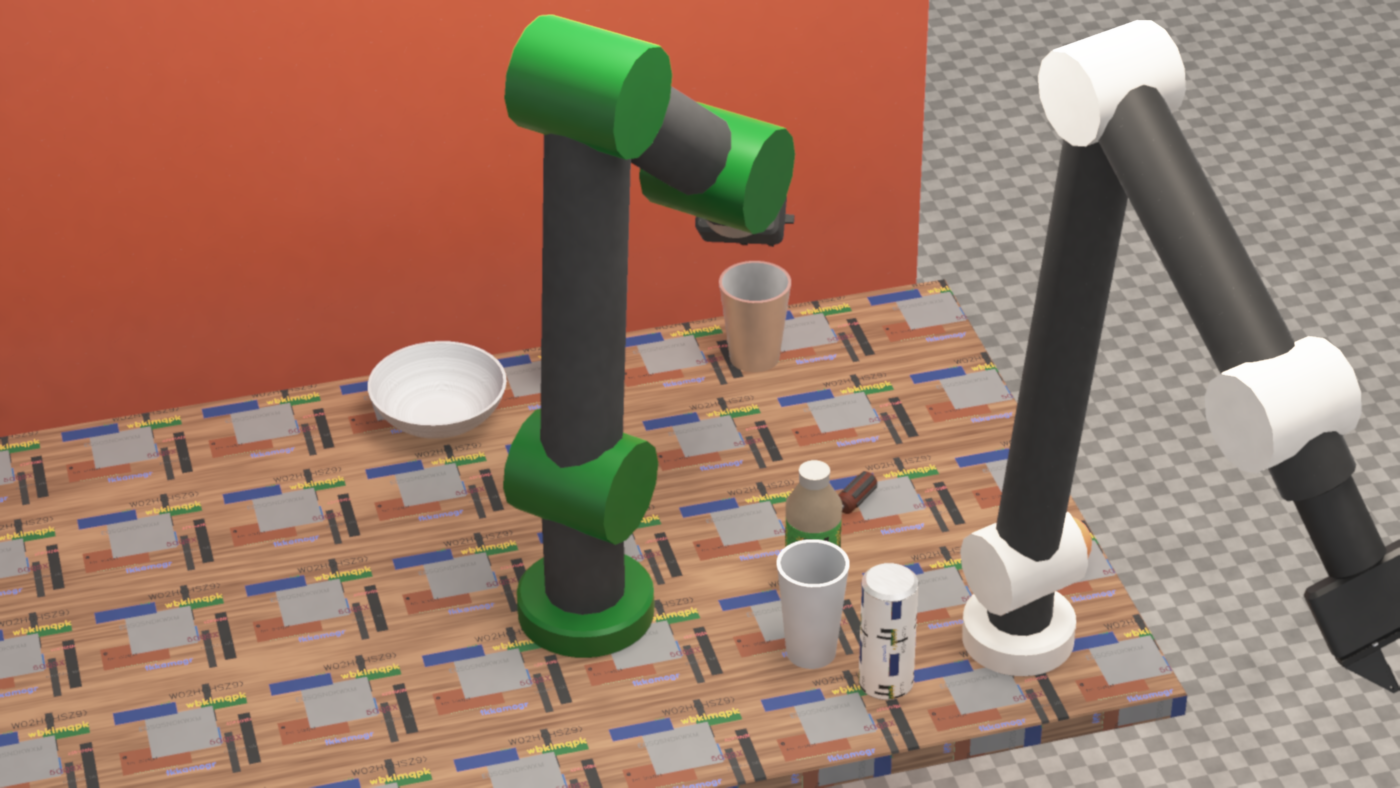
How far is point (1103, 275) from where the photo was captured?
8.938 ft

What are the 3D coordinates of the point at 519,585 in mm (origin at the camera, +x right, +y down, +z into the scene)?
(-178, 189, 3090)

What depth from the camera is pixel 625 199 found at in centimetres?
281.2

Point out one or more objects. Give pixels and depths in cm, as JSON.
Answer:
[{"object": "can", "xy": [888, 631], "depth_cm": 294.6}, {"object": "screwdriver", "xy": [857, 491], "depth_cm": 322.0}]

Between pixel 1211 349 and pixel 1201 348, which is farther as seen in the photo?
pixel 1201 348

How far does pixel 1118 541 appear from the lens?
173.84 inches

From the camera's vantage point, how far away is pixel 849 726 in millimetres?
2976

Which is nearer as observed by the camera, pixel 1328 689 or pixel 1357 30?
pixel 1328 689

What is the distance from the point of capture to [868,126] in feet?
11.66

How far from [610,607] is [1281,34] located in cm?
281.2

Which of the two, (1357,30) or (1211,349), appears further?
(1357,30)

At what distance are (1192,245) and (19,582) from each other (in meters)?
1.29

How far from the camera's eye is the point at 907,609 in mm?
2936

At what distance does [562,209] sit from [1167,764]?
1.59 metres

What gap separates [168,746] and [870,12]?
3.738 feet

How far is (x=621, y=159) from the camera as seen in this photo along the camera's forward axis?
2.78 metres

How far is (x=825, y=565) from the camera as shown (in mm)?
3026

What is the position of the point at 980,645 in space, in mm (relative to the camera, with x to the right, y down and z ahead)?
(271, 243, 3025)
